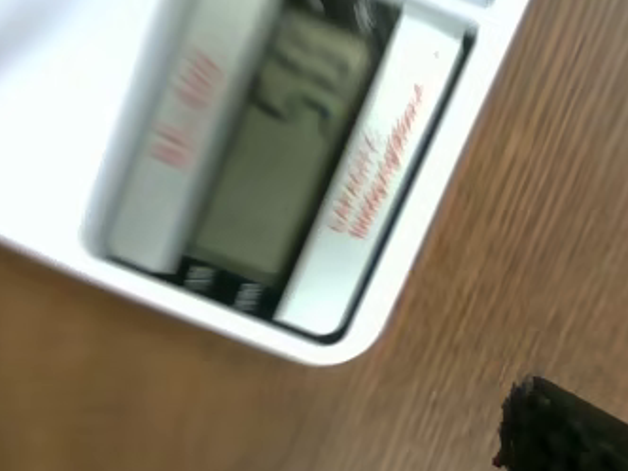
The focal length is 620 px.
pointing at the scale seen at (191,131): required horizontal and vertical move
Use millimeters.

left 6 and up 29

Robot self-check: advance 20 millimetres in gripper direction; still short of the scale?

yes

